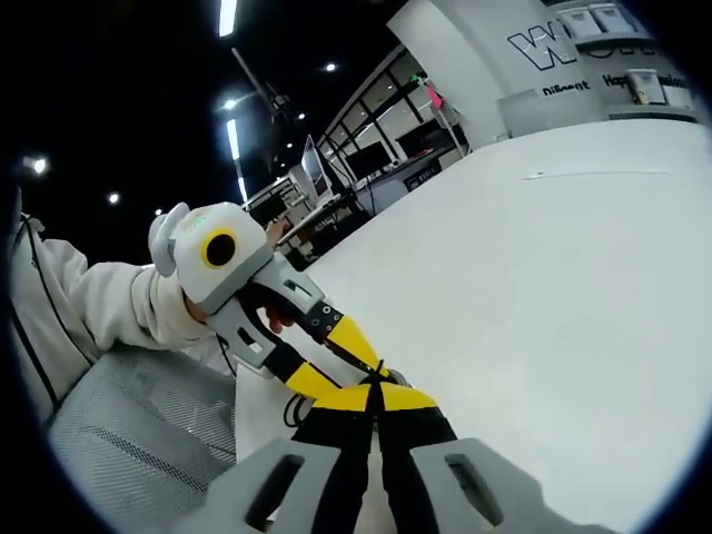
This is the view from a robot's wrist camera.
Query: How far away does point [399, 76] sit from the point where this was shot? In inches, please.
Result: 106.8 in
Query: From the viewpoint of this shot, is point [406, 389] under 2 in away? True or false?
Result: false
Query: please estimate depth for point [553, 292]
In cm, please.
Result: 13.3 cm
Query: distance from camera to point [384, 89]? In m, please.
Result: 3.086 m
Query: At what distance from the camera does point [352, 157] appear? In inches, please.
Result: 96.9 in
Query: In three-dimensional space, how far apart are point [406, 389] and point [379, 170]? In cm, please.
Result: 284.0 cm
